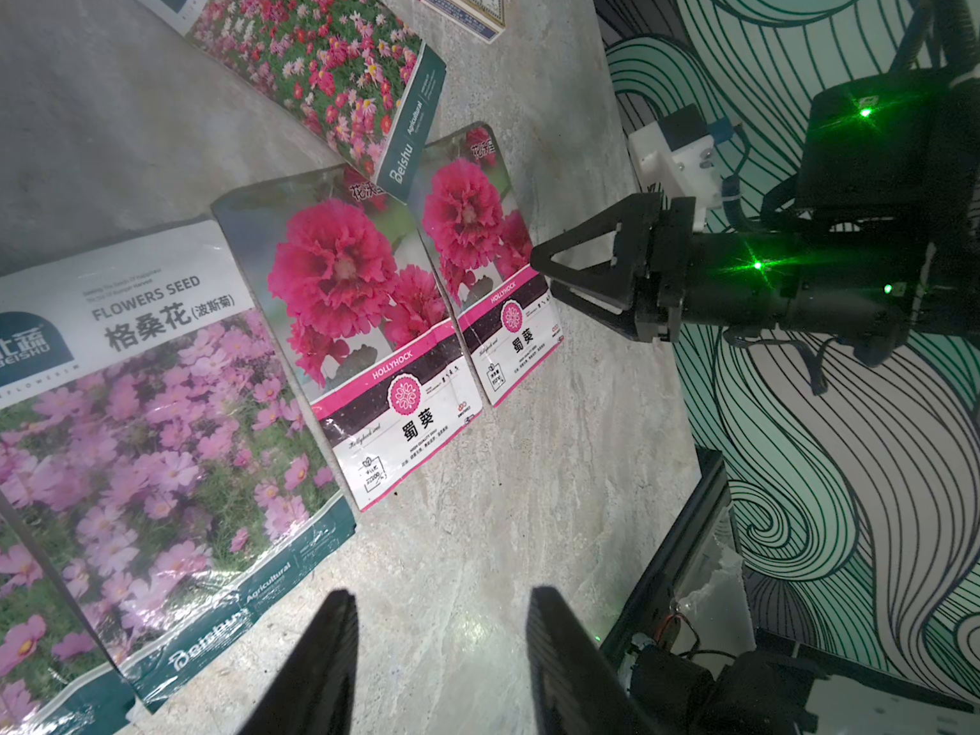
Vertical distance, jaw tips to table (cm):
15.3
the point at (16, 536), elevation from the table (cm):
0.0
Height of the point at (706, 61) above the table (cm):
6.5
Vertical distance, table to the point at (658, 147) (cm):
9.3
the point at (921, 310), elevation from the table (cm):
21.1
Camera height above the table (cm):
23.0
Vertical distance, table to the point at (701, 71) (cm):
5.9
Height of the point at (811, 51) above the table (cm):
14.5
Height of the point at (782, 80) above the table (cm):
12.2
